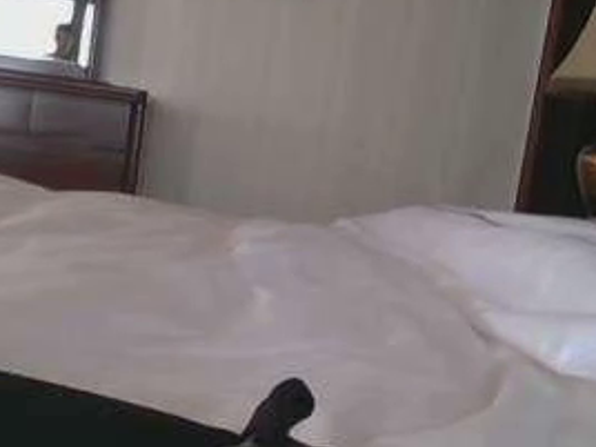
distance from camera to pixel (x=494, y=118)?
(A) 12.88 m
(B) 3.73 m
(C) 23.93 m
(D) 6.94 m
Answer: (B)
Work out how far pixel (x=65, y=101) is from the camera's viewpoint.
(A) 5.45 m
(B) 3.03 m
(C) 9.80 m
(D) 1.69 m
Answer: (B)
What's the depth to pixel (x=72, y=354)?
(A) 0.52 m
(B) 0.27 m
Answer: (A)
the depth at pixel (x=210, y=16)?
(A) 1.01 m
(B) 3.55 m
(C) 0.54 m
(D) 1.89 m
Answer: (B)
please estimate depth for pixel (x=176, y=303)
(A) 0.66 m
(B) 1.02 m
(C) 1.59 m
Answer: (A)
For this image, determine the depth of pixel (x=385, y=174).
(A) 3.70 m
(B) 2.51 m
Answer: (A)
the depth at pixel (x=572, y=190)?
(A) 16.58 m
(B) 9.98 m
(C) 6.01 m
(D) 3.62 m
Answer: (D)
